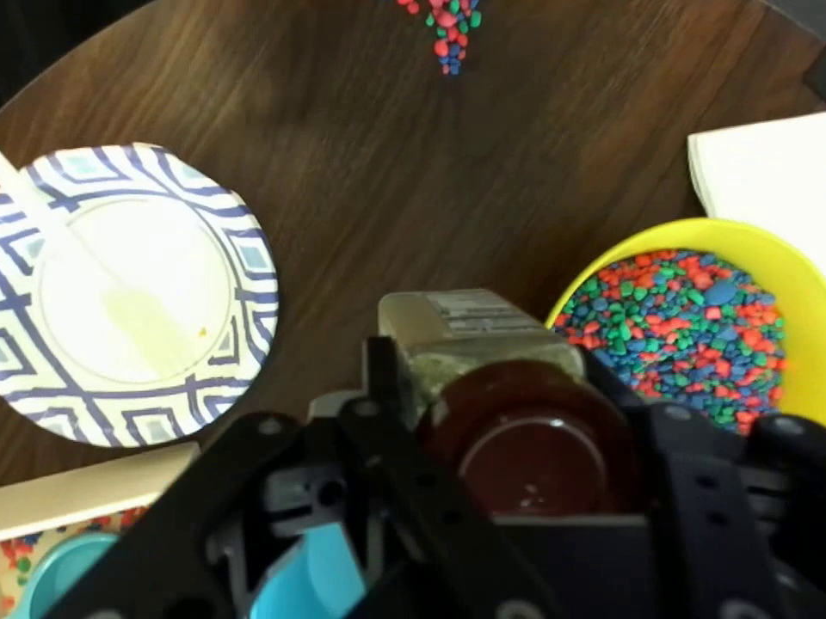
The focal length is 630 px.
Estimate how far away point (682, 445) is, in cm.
11.2
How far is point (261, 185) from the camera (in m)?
0.344
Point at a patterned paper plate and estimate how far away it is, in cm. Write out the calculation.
Location: (166, 224)
Edge pixels: (38, 424), (195, 170)
Size in the image = √((195 - 38)² + (424 - 170)²) = 299 px
Real size ≈ 14.8 cm
Depth = focal length × real size / size in the image = 630 × 14.8 / 299 = 31.2 cm
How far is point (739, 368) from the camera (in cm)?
33.8
